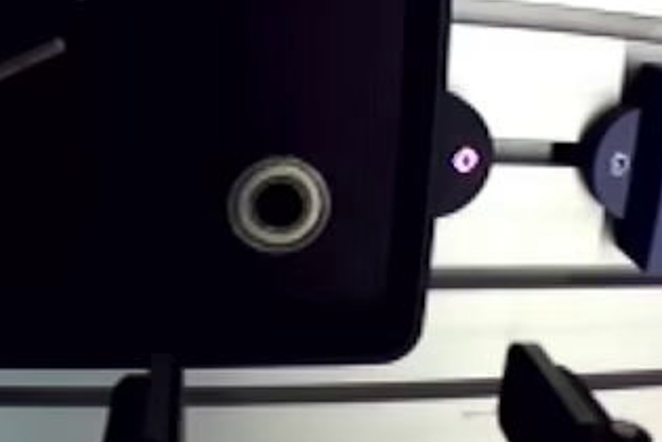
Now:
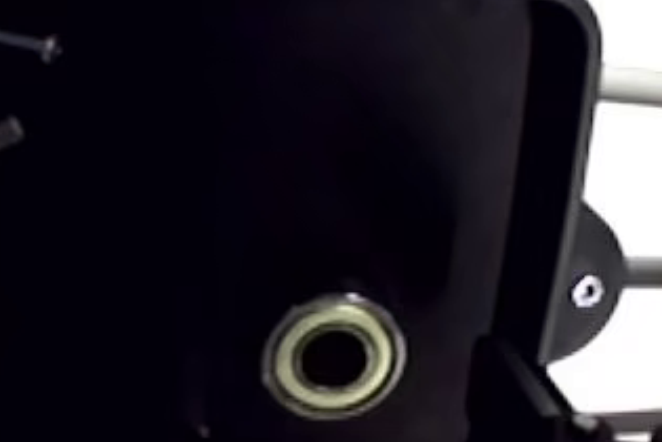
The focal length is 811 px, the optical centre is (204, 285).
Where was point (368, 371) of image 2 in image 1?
[304, 215]
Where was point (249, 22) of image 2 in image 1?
out of view
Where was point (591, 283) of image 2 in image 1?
[467, 153]
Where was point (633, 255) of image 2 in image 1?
[501, 136]
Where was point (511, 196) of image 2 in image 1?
[401, 90]
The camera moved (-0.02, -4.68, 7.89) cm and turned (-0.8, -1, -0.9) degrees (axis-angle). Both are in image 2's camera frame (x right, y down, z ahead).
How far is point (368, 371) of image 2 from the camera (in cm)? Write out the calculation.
In image 1: (304, 215)
Lens distortion: small
Corrected for the turn = (304, 215) rotated by (0.8, 1, 0.9) degrees = (320, 205)
Disparity in y = 205 - 371 = -166 px
Pixels from centre = 205 - 285 = -80 px
Depth = (focal length · move down - pixels from centre · move ahead) / disparity = (811 · (-4.68) - (-80) · 7.89) / (-166) = (-3795.48 - (-631.2)) / (-166) = -3164.28 / (-166) = 19.1 cm
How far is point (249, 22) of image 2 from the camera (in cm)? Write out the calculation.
In image 1: out of view, so can't triangulate
Estimated depth ≈ 16.0 cm
